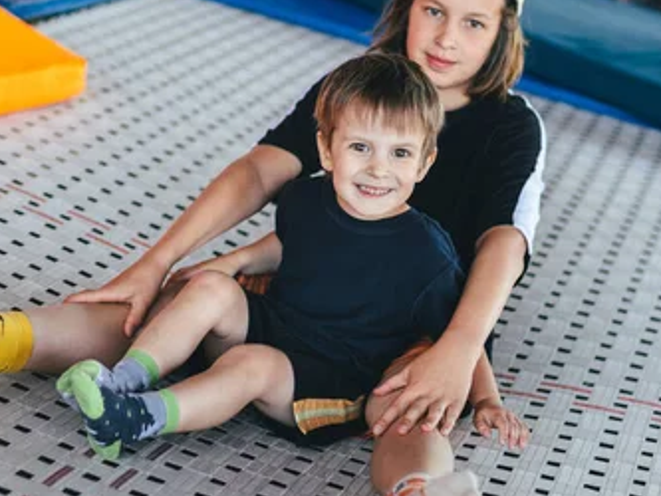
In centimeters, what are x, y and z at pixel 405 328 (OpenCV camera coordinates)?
(11, 12, 189)

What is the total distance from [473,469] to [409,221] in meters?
0.38

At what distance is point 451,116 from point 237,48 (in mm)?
1699

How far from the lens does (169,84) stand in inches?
133

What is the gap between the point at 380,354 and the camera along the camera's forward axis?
6.17 feet

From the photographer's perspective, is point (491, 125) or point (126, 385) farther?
point (491, 125)

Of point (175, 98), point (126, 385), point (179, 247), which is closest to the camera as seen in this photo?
point (126, 385)

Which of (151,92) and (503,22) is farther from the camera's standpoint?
(151,92)

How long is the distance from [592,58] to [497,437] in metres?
2.15

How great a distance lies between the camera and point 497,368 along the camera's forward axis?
228cm

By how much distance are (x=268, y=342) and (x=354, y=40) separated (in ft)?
7.89

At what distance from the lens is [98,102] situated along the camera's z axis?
3.15 meters

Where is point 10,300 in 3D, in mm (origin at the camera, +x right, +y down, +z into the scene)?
(-526, 87, 2114)

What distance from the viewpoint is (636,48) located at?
4122 mm

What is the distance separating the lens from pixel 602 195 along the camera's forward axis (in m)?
3.29

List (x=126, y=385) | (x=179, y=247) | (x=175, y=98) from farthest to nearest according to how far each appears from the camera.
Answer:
(x=175, y=98), (x=179, y=247), (x=126, y=385)

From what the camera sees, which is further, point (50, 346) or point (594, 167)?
point (594, 167)

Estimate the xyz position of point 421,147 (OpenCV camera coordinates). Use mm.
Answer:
(131, -143, 1852)

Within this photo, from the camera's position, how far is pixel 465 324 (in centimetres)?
185

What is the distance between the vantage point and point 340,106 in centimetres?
184

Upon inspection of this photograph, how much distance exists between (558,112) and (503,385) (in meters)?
1.84

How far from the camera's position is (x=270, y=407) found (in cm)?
183

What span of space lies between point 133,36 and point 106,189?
1140 millimetres
